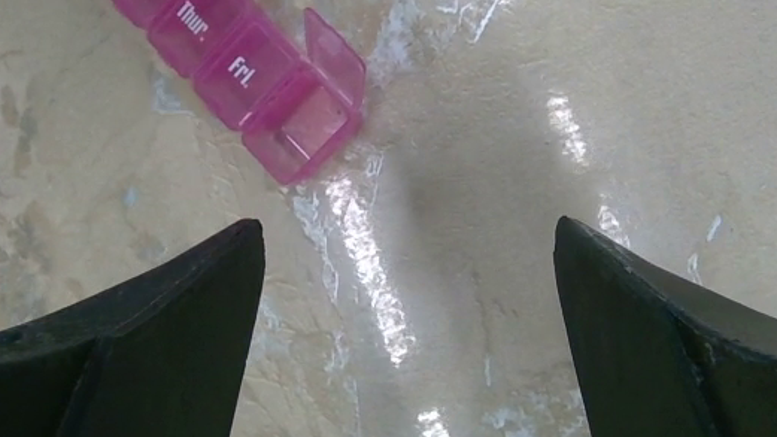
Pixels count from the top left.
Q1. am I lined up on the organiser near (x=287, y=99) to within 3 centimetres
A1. no

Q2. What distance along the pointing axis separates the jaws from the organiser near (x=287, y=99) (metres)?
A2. 0.08

